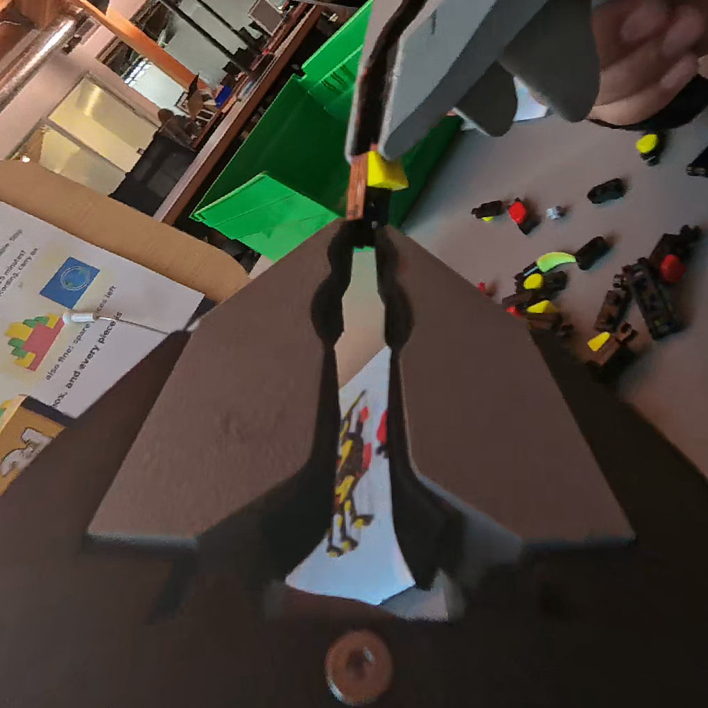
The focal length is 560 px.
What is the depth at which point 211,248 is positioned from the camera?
0.387 metres

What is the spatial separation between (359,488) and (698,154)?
0.641 feet

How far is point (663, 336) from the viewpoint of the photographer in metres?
0.178

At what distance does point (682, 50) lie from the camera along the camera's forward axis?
170 mm

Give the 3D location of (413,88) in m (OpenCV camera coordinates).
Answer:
(0.014, -0.060, 0.118)

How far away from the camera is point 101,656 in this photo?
0.055m

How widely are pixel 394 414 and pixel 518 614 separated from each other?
0.031 metres

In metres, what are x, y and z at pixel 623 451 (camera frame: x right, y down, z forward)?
(0.036, 0.012, 0.076)

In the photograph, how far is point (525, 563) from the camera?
66 mm

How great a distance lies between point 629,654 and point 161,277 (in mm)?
361

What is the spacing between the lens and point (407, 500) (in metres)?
0.078

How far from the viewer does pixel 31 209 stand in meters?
0.376

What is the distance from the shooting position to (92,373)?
1.143 feet

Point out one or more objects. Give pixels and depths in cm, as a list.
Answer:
- green bin (299, 160): 62.7 cm
- small brick assembly (384, 171): 12.5 cm
